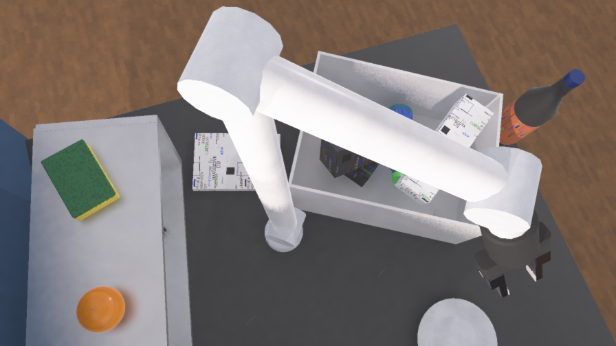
Would you say the sponge at (x=80, y=180) sits under 130 cm away from the camera? Answer: Yes
Would you say the bottle at (x=535, y=108) sits under 40 cm away from the camera? Answer: No
Would you say the spot at (x=283, y=55) sits under 100 cm away from the camera? Answer: No
Would you say the spot at (x=296, y=180) sits under 200 cm away from the camera? Answer: Yes
